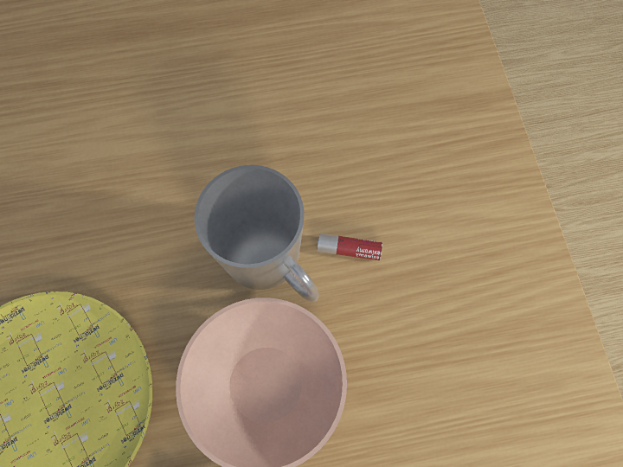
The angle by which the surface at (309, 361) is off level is 42 deg.
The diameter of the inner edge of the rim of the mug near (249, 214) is 9.2 centimetres.
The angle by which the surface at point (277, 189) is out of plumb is 3 deg.
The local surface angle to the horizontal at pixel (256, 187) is 87 deg.
